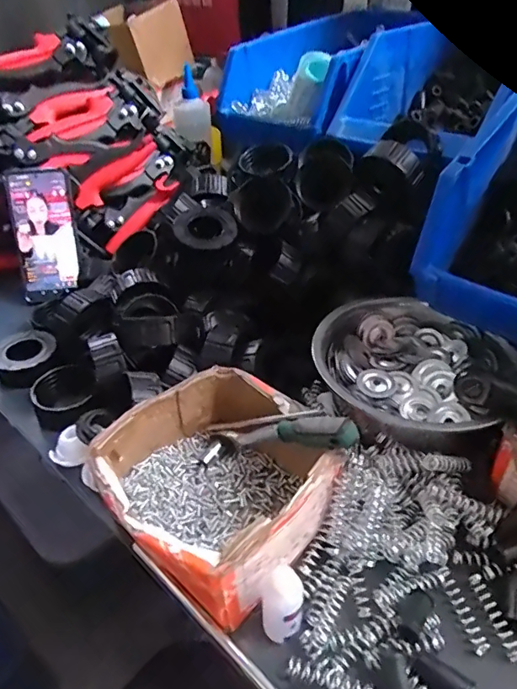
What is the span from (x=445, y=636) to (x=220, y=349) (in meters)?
0.28

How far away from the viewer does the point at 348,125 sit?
0.62 m

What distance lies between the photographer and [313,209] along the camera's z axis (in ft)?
1.89

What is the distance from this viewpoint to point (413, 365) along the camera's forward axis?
47.4 centimetres

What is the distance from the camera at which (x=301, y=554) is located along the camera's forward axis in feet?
1.18

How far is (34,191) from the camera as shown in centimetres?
61.6

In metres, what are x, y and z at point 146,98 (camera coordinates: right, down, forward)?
(-0.171, -0.375, 0.745)

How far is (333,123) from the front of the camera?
626 millimetres

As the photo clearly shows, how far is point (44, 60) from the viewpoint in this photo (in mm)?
730

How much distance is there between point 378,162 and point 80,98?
1.542 ft

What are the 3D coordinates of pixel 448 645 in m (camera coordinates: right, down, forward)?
(0.126, 0.199, 0.322)

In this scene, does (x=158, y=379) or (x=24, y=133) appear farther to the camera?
(x=24, y=133)

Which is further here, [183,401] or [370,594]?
[183,401]

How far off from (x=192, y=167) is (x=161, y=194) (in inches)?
2.28

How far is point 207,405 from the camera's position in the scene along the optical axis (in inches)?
17.09

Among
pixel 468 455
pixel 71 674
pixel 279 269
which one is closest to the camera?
pixel 468 455

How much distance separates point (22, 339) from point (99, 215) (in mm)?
232

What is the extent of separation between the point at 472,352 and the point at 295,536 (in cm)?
26.9

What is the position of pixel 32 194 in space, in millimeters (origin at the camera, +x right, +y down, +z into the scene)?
(-285, -190, 616)

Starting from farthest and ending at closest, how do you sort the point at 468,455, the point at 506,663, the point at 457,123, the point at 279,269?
the point at 457,123, the point at 279,269, the point at 468,455, the point at 506,663

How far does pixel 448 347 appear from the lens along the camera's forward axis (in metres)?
0.49

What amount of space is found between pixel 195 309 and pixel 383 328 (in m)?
0.20

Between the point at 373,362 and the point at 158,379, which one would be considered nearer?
the point at 158,379
